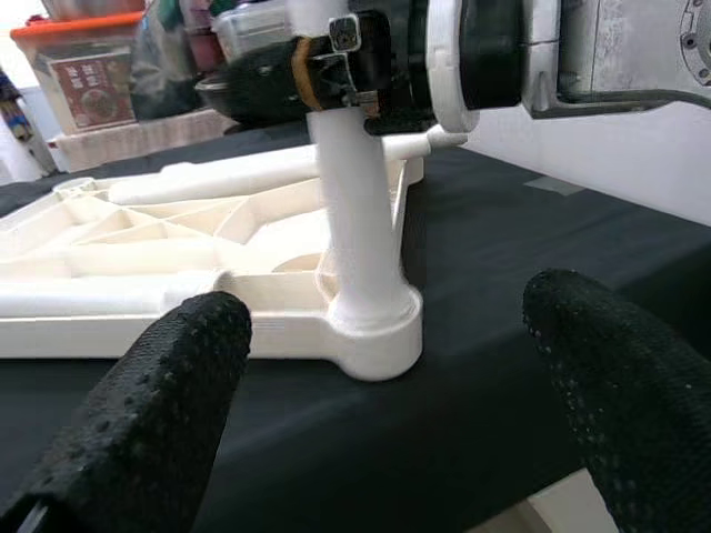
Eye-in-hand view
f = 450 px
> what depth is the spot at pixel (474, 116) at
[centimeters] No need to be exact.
18 cm
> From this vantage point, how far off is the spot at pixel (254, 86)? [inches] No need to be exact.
7 in
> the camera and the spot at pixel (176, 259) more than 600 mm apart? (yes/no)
no
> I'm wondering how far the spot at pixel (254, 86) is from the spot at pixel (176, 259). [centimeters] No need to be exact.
20 cm
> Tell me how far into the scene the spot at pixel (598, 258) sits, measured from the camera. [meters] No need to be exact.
0.32 m
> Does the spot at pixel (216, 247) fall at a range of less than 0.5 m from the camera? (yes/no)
yes
